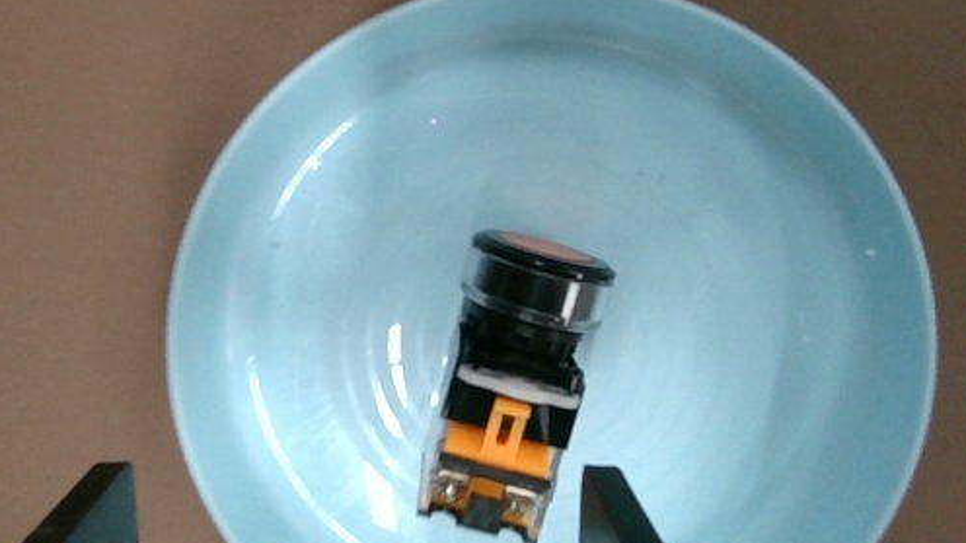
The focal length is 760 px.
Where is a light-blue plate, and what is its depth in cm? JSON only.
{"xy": [602, 117], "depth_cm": 18.3}
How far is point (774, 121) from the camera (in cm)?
17.7
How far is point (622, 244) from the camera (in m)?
0.188
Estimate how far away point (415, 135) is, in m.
0.188
